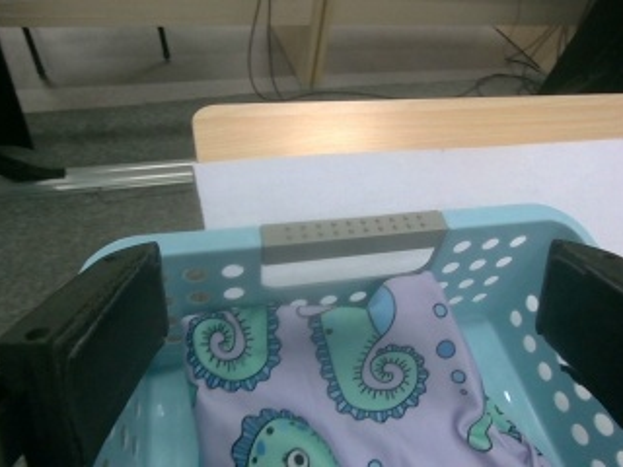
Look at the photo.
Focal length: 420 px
[request] Does the surface at (98,143) or the grey handle near (349,236) sit farther from the camera?
[reply] the surface at (98,143)
[request] What depth does the camera see the surface at (437,69) at? No need to be exact.
[reply] 180 centimeters
[request] From where the camera sits, does the surface at (462,261) lie nearer than the surface at (39,193)? (yes/no)
[reply] yes
[request] Ranking the surface at (520,288) and the surface at (620,370) by distance from the camera, which comes out farther?
[reply] the surface at (520,288)
[request] What's the range from the camera to the surface at (26,246)? No need to be exact.
[reply] 98 centimeters
